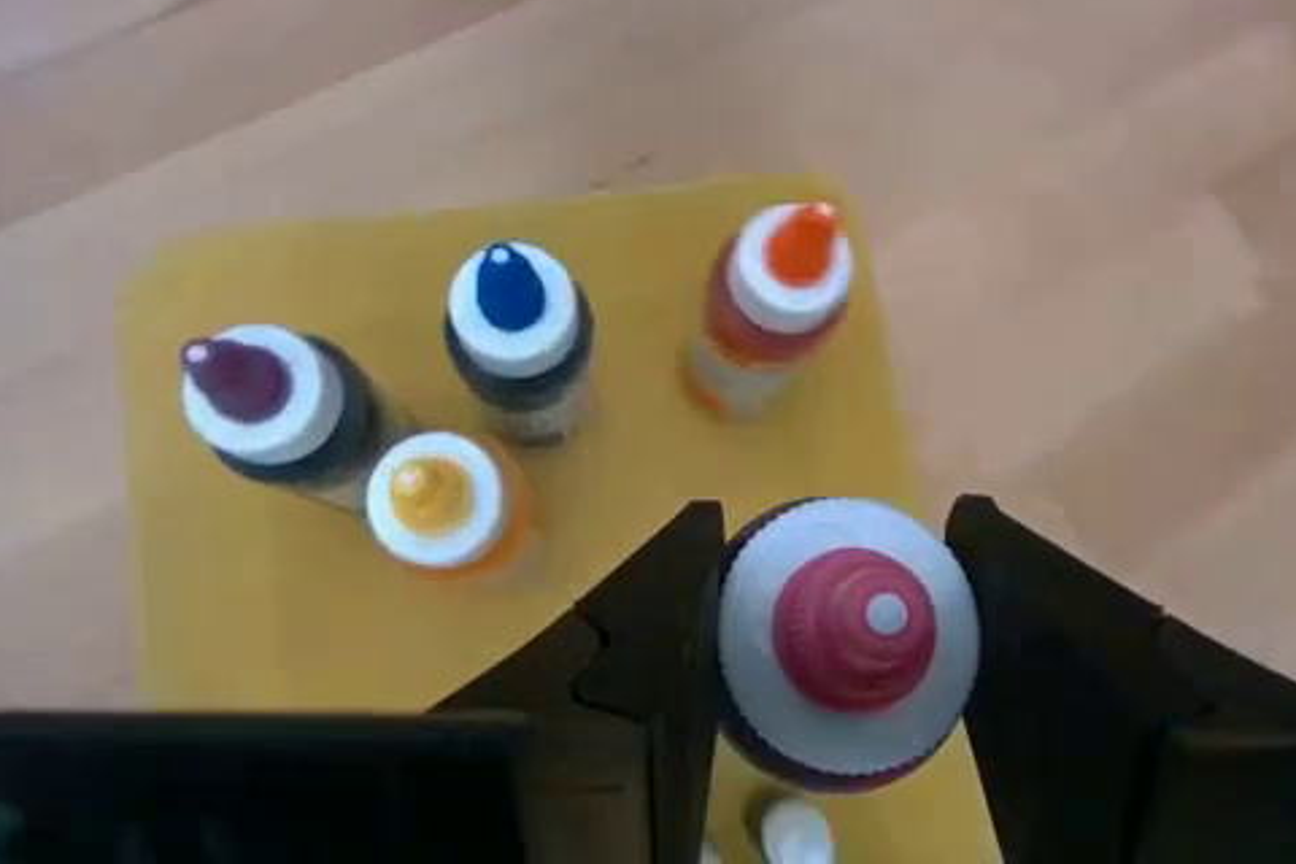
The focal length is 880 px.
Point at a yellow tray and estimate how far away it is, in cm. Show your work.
Pixel: (295, 622)
Endpoints: (130, 490), (896, 413)
Size in pixels = sqrt((896 - 130)^2 + (490 - 413)^2) = 770 px
Physical size ≈ 24.0 cm
Depth = focal length * physical size / size in pixels = 880 * 24.0 / 770 = 27.4 cm
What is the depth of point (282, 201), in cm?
28.3
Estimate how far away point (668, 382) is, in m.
0.290
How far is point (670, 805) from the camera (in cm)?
6.6
